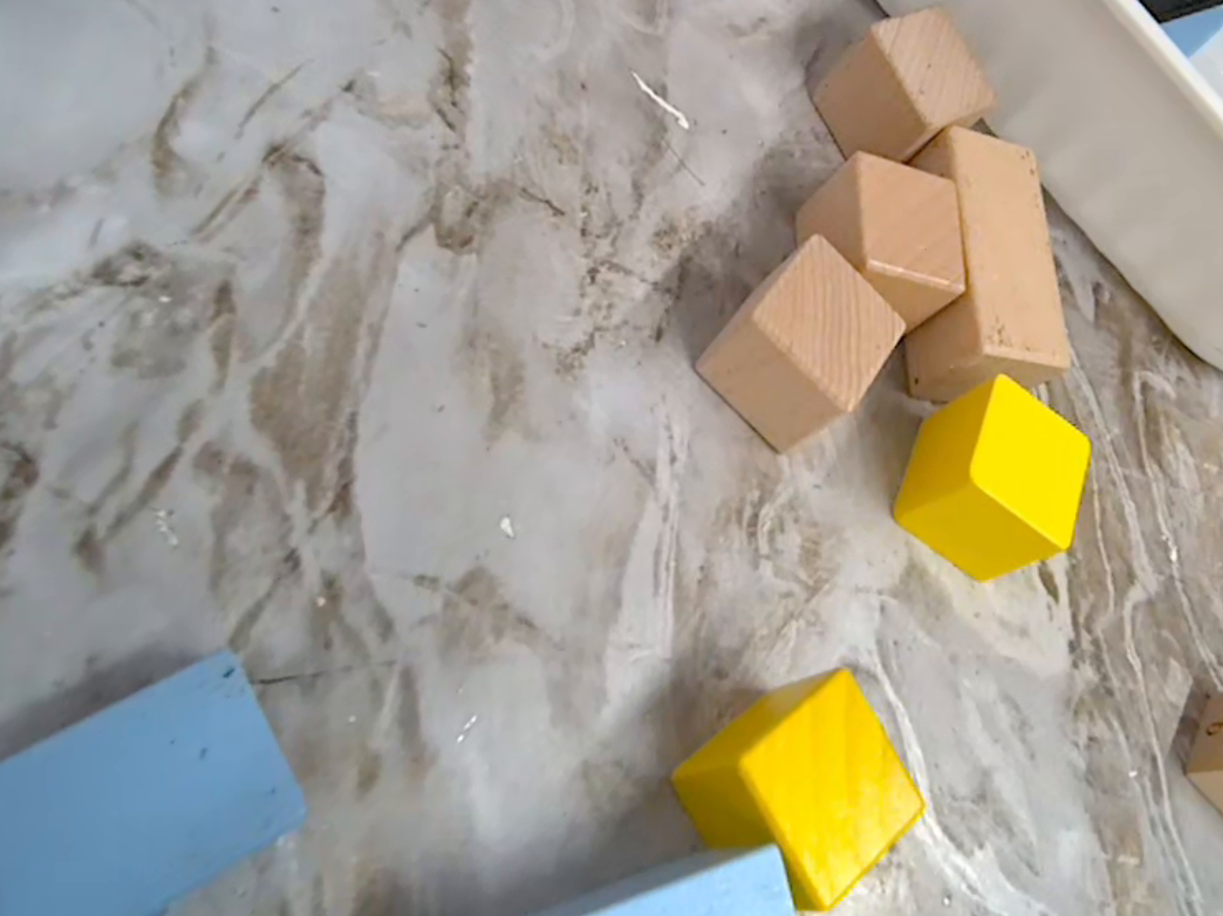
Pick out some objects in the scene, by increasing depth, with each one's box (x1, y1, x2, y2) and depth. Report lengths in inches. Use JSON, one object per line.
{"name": "yellow cube", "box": [671, 669, 925, 911], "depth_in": 7.9}
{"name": "natural wooden block", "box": [698, 237, 903, 452], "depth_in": 9.2}
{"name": "yellow cube", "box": [895, 376, 1092, 581], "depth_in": 9.7}
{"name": "natural wooden block", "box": [795, 152, 964, 326], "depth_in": 10.2}
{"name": "natural wooden block", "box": [906, 128, 1071, 401], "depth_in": 10.5}
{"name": "natural wooden block", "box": [814, 7, 996, 162], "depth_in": 11.1}

